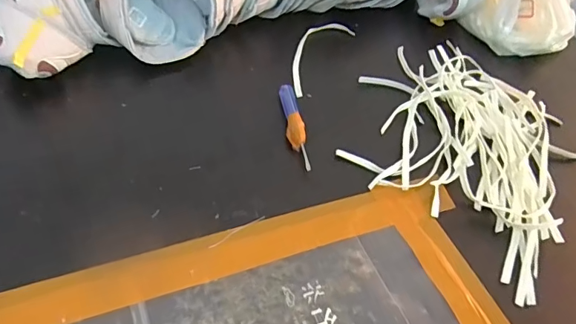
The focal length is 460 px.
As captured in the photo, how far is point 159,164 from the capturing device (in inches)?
17.59

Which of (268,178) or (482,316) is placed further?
(268,178)

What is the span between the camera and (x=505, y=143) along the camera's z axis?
499 millimetres

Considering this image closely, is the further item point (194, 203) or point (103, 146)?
point (103, 146)

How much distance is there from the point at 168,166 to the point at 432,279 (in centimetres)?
26.1

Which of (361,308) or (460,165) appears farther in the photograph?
(460,165)

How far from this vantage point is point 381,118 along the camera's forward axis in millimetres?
515

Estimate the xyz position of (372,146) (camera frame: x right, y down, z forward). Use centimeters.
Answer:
(8.9, -1.7, 48.2)

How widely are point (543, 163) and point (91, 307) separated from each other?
0.453 metres

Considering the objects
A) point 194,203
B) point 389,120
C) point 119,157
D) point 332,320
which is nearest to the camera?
point 332,320

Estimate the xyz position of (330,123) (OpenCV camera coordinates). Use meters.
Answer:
(0.046, -0.041, 0.496)

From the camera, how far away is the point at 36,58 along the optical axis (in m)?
0.472

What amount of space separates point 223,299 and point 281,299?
4.6 cm

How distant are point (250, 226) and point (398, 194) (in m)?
0.149

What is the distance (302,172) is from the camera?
17.66 inches

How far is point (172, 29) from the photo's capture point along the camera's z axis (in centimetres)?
57.4

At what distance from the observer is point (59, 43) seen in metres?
0.487

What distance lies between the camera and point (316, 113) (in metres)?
0.503

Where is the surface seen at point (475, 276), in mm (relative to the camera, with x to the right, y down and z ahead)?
(159, 98, 392)

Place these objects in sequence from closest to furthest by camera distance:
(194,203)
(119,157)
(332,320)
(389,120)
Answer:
(332,320) < (194,203) < (119,157) < (389,120)

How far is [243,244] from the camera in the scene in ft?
1.283

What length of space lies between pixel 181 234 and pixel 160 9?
0.320 meters

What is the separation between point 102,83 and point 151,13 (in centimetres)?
11.0
